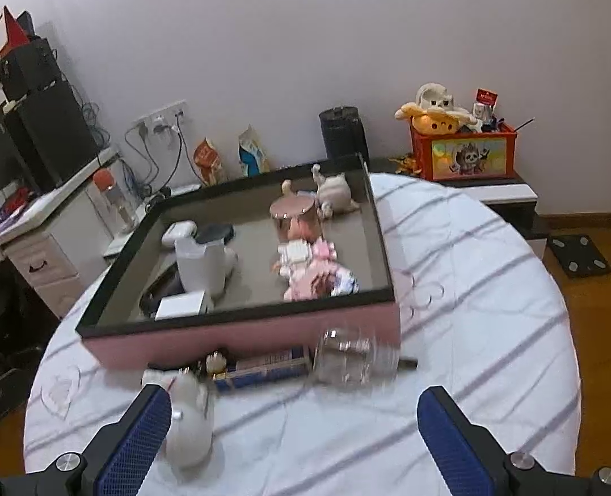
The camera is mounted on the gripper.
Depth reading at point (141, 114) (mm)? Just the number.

1197

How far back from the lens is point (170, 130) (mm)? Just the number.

1214

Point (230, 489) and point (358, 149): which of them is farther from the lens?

point (358, 149)

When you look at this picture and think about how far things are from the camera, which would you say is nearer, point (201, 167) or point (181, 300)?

point (181, 300)

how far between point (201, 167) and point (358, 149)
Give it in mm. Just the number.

546

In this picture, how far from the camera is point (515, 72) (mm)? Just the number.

976

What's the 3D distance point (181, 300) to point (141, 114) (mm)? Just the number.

1184

